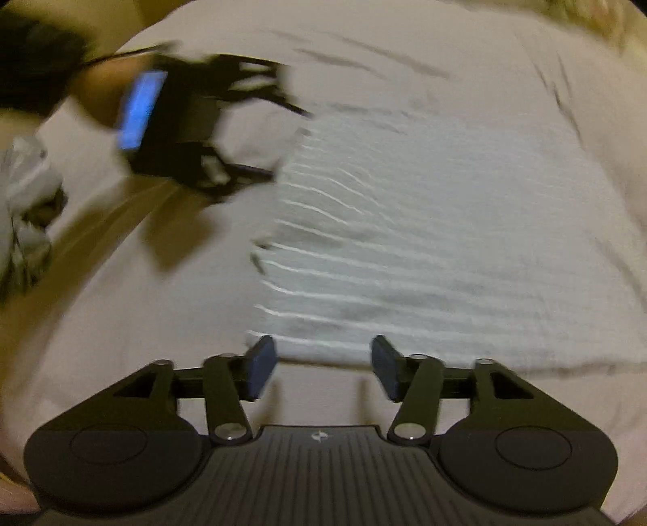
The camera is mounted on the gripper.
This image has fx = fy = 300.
Input: What is the depth value of the bedsheet located at column 141, row 304 in centimetres? Answer in a sentence.
Output: I'd say 27.8cm.
Input: What's the depth of point column 540, row 238 in this frame in centimetres? Answer in a sentence.
Output: The camera is 28.2cm from point column 540, row 238.
Input: Could you estimate how far point column 290, row 291 is from the camera in centimetres? Answer in a sentence.
Output: Its depth is about 27.4cm.
Input: Can you estimate how far the bedsheet located at column 141, row 304 is from point column 548, row 299 in centimetres? Tell me briefly.
Output: About 42.7cm, straight-line.
Input: does point column 528, row 255 sit closer to the lens than point column 151, row 414 does
Answer yes or no.
Output: No
Input: Depth of point column 548, row 299 from the viewer in centimetres? Answer in a sentence.
Output: It's roughly 24.5cm from the lens.
Input: how far away is point column 168, row 315 from the camera in this shot
Give it in centimetres. Tell me briefly.
Output: Looks like 27.2cm.
Input: How much distance separates the camera from point column 505, row 88 in centimetres? Answer in a sentence.
Output: Its depth is about 42.1cm.
